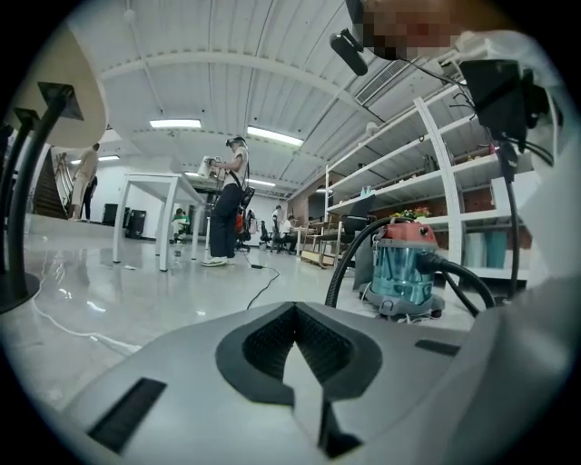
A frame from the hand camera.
What is the depth value of point (x=313, y=119)? Roughly is fine.
=> approximately 2.4 m
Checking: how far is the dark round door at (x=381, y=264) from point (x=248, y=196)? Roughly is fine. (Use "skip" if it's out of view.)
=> skip
